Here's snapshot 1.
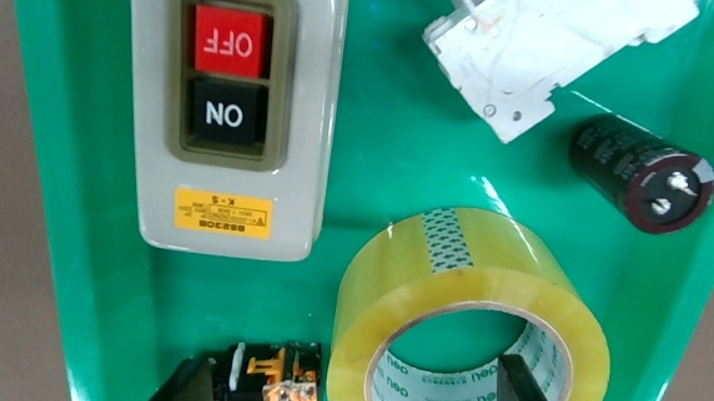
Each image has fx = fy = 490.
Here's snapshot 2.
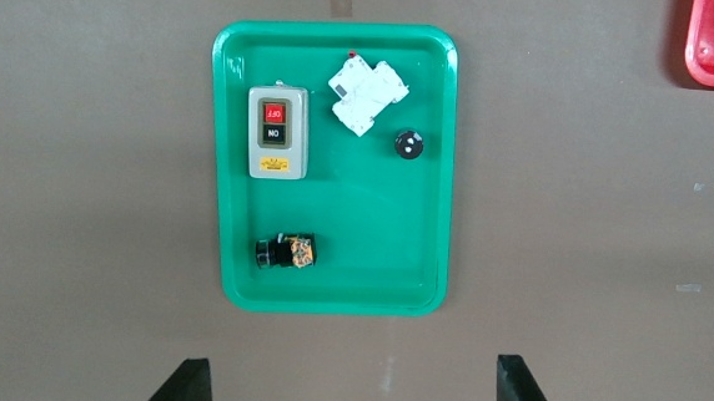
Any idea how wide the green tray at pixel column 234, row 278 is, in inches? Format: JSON {"value_in": 10.4}
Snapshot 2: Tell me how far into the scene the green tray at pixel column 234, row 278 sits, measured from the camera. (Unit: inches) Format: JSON {"value_in": 22.3}
